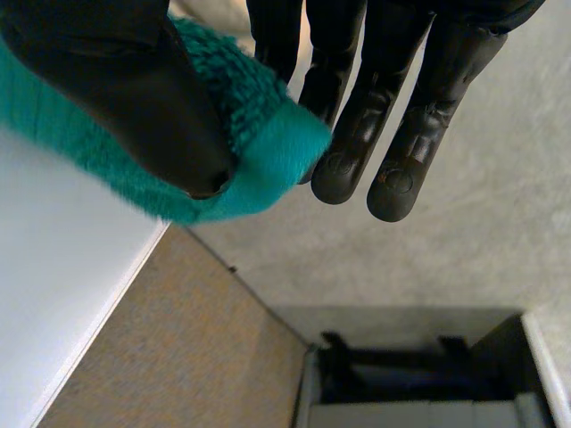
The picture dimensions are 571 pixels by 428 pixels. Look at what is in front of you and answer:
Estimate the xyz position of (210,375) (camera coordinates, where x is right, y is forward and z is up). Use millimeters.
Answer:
(-191, 925, -436)

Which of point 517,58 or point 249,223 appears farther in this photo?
point 249,223

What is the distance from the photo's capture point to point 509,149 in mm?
706

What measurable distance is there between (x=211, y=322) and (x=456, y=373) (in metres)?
0.793

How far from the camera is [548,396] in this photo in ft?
2.694

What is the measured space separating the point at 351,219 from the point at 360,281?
0.249 metres

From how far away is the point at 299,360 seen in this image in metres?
1.275

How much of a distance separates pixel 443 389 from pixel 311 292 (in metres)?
0.522

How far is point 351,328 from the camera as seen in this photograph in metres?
1.253

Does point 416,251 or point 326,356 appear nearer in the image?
point 416,251

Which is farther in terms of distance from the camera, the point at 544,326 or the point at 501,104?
the point at 544,326

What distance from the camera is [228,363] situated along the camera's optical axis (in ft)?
3.251

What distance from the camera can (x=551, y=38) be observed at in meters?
0.571

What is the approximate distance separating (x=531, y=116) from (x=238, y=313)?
0.879 metres

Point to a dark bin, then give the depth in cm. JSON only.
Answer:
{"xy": [419, 375], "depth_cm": 116.6}

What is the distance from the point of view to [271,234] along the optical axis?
102.6cm

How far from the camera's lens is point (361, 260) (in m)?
1.017

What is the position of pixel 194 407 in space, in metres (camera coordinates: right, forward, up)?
(-0.217, 0.866, -0.486)
